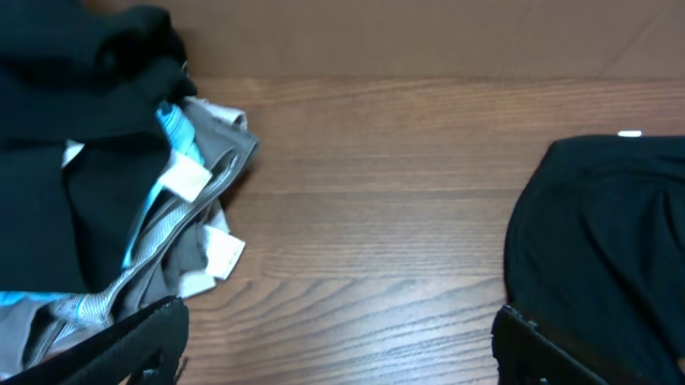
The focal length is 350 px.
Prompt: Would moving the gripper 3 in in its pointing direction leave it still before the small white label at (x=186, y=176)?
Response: Yes.

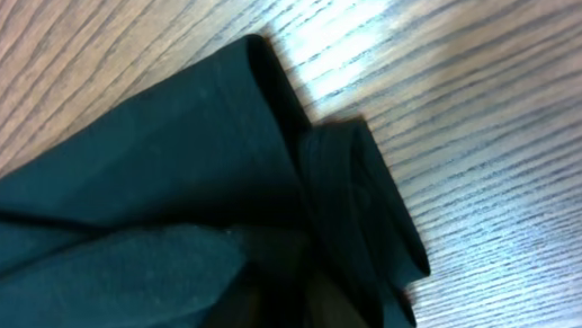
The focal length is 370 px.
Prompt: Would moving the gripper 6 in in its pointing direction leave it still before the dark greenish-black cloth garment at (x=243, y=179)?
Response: No.

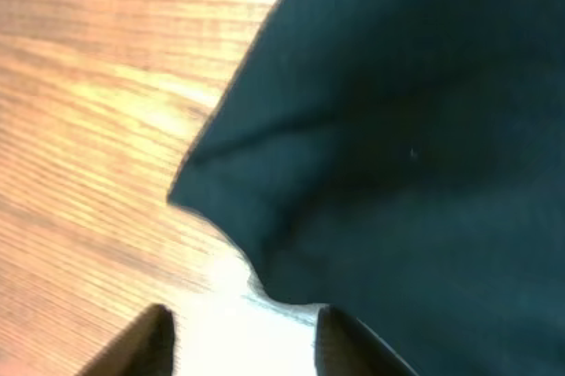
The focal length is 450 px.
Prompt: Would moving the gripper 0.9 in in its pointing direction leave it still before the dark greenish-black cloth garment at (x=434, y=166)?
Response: Yes.

